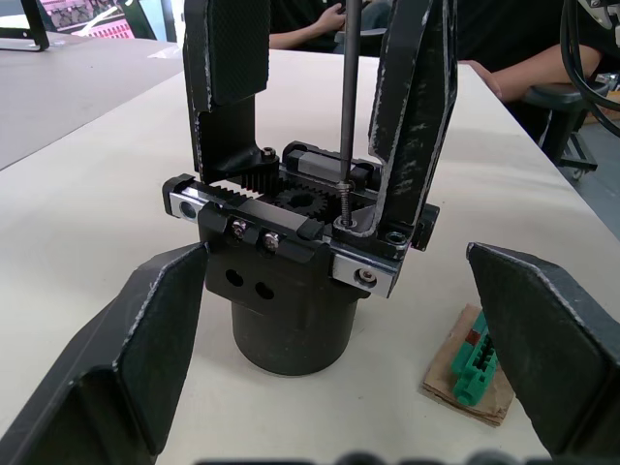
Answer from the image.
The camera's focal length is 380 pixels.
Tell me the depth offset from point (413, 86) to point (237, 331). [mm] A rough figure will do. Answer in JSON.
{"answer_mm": 58}
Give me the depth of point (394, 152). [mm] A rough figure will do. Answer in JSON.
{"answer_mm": 85}
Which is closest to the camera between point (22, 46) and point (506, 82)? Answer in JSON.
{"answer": "point (22, 46)"}
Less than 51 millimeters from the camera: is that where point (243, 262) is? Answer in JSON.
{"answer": false}
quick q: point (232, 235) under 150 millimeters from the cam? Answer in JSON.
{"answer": true}
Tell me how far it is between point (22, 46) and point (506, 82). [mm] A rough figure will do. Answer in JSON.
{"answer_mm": 889}
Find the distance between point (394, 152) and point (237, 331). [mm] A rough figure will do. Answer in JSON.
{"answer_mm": 87}
